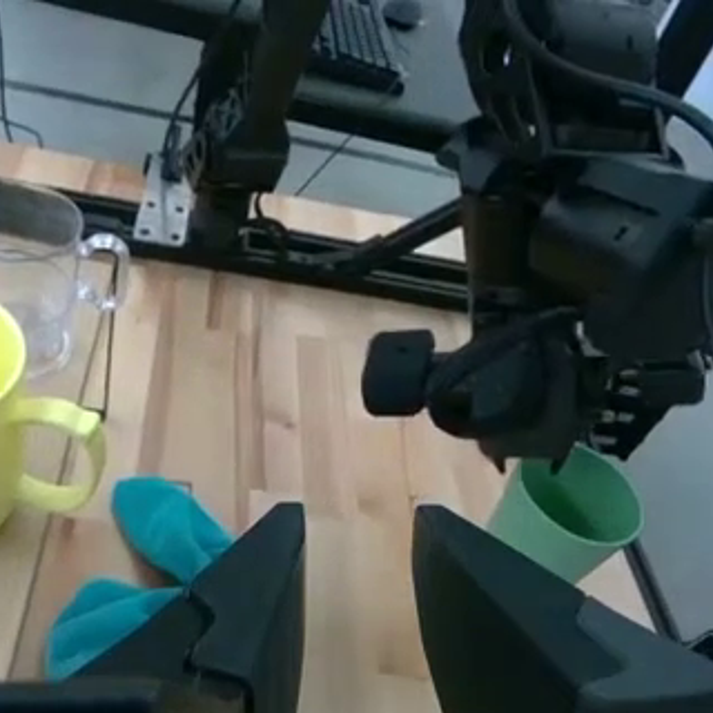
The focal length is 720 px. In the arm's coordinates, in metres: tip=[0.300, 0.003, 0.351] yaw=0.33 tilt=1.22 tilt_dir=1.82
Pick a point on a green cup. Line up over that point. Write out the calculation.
Green cup: at (560, 531)
Where the gripper would land: below the picture
Offset right in the picture ≈ 0.204 m
Offset up in the picture ≈ 0.221 m
Picture right, in the arm's axes = (cos(yaw), sin(yaw)) = (cos(0.33), sin(0.33)) = (0.946, 0.324)
Picture up, in the arm's axes = (-sin(yaw), cos(yaw)) = (-0.324, 0.946)
Move = offset right × picture right + offset up × picture up = 0.204 × (0.946, 0.324) + 0.221 × (-0.324, 0.946) = (0.121, 0.275) m
Goal = tip + move = (0.300, 0.003) + (0.121, 0.275) = (0.421, 0.278) m
Distance to move = √(0.121² + 0.275²) = 0.300 m
Already lined up (within 0.02 m)? 0.300 ≥ 0.02, so no
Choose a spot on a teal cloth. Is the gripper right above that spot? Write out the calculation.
Teal cloth: at (172, 533)
Where the gripper would land: below the picture
Offset right in the picture ≈ -0.031 m
Offset up in the picture ≈ 0.233 m
Picture right, in the arm's axes = (cos(yaw), sin(yaw)) = (cos(0.33), sin(0.33)) = (0.946, 0.324)
Picture up, in the arm's axes = (-sin(yaw), cos(yaw)) = (-0.324, 0.946)
Move = offset right × picture right + offset up × picture up = -0.031 × (0.946, 0.324) + 0.233 × (-0.324, 0.946) = (-0.105, 0.210) m
Goal = tip + move = (0.300, 0.003) + (-0.105, 0.210) = (0.195, 0.213) m
Distance to move = √((-0.105)² + 0.210²) = 0.235 m
Lined up (within 0.02 m)? 0.235 ≥ 0.02, so no
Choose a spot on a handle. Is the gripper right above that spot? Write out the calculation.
Handle: at (54, 413)
Where the gripper would land: below the picture
Offset right in the picture ≈ -0.081 m
Offset up in the picture ≈ 0.137 m
Picture right, in the arm's axes = (cos(yaw), sin(yaw)) = (cos(0.33), sin(0.33)) = (0.946, 0.324)
Picture up, in the arm's axes = (-sin(yaw), cos(yaw)) = (-0.324, 0.946)
Move = offset right × picture right + offset up × picture up = -0.081 × (0.946, 0.324) + 0.137 × (-0.324, 0.946) = (-0.121, 0.103) m
Goal = tip + move = (0.300, 0.003) + (-0.121, 0.103) = (0.179, 0.106) m
Distance to move = √((-0.121)² + 0.103²) = 0.159 m
Lined up (within 0.02 m)? 0.159 ≥ 0.02, so no
